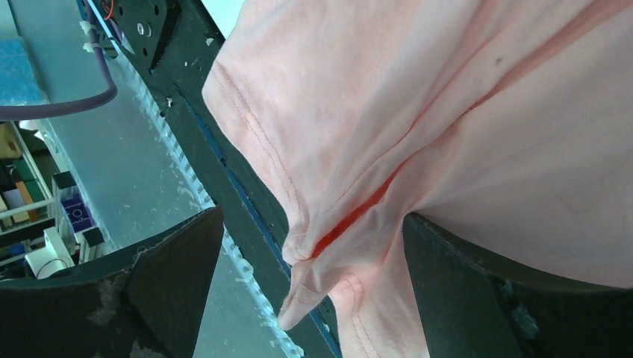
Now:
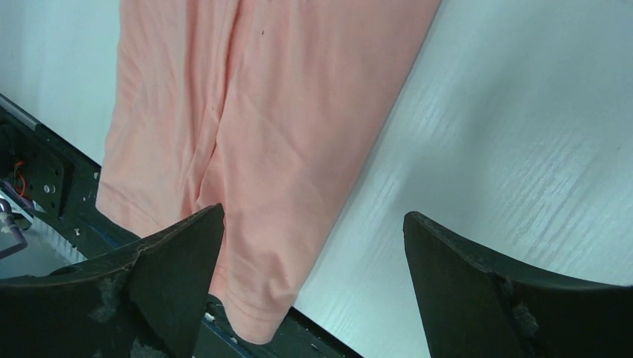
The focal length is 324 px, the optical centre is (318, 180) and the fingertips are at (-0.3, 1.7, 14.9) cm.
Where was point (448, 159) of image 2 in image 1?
out of view
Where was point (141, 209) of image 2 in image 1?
[265, 133]
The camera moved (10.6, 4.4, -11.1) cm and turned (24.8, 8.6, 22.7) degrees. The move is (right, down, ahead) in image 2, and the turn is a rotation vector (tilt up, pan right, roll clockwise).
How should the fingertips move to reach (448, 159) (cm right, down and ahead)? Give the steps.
Same point in image 1: out of view, so can't triangulate
Depth by eye: about 17.6 cm
Right of the camera = (x - centre x) * depth / focal length = (448 - 318) * 17.6 / 324 = 7.1 cm
Down from the camera = (y - centre y) * depth / focal length = (159 - 180) * 17.6 / 324 = -1.1 cm
From the fingertips = (right, down, depth) - fingertips = (7.1, -1.1, 17.6) - (-0.3, 1.7, 14.9) = (7.4, -2.8, 2.7) cm
If I closed now, would that point be between the fingertips? no
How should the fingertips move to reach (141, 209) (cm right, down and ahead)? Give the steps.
Same point in image 1: (265, 133)
Lens distortion: small
Corrected for the turn = (265, 133) rotated by (-24.8, -8.6, -22.7) degrees = (224, 311)
Disparity in y = 311 - 209 = 102 px
Pixels from centre = 311 - 180 = 131 px
Depth = (focal length * move down - pixels from centre * move ahead) / disparity = (324 * 4.4 - 131 * (-11.1)) / 102 = (1425.6 - (-1454.1)) / 102 = 2879.7 / 102 = 28.2 cm
Right of the camera: about -15.6 cm
Down from the camera: about 2.5 cm
From the fingertips = (right, down, depth) - fingertips = (-15.6, 2.5, 28.2) - (-0.3, 1.7, 14.9) = (-15.3, 0.8, 13.3) cm
If I closed now, would that point be between the fingertips? no
